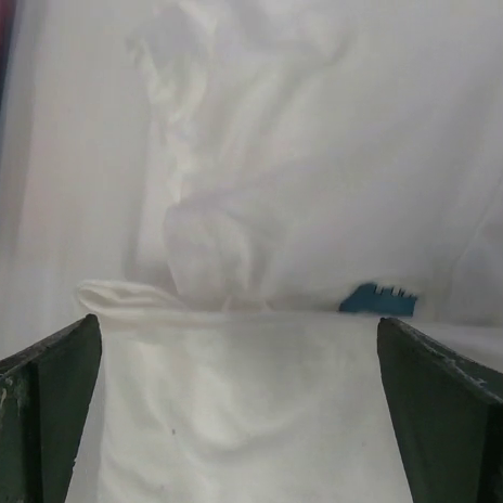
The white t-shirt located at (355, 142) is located 89 millimetres from the end effector's fingertips.
